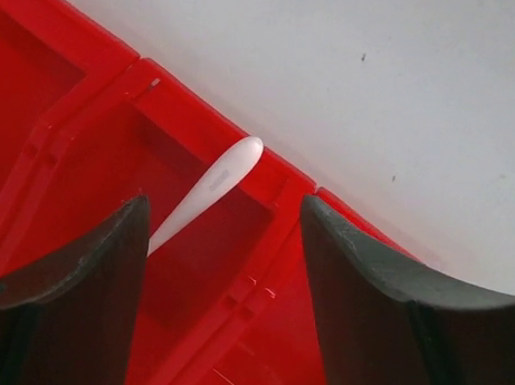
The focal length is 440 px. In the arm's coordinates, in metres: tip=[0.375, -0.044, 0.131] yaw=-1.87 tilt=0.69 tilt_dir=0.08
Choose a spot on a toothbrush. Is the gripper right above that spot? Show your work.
Toothbrush: at (239, 160)
Going straight down, the gripper lands at: (259, 152)
Gap right in the picture ≈ -0.008 m
Gap up in the picture ≈ -0.005 m
Picture right, in the arm's axes = (cos(yaw), sin(yaw)) = (cos(-1.87), sin(-1.87)) = (-0.295, -0.956)
Picture up, in the arm's axes = (-sin(yaw), cos(yaw)) = (0.956, -0.295)
Move = gap right × picture right + gap up × picture up = -0.008 × (-0.295, -0.956) + (-0.005) × (0.956, -0.295) = (-0.002, 0.009) m
New position = tip + move = (0.375, -0.044) + (-0.002, 0.009) = (0.373, -0.035) m
Distance to move = √((-0.002)² + 0.009²) = 0.009 m
Lined up (within 0.02 m)? 0.009 < 0.02, so yes
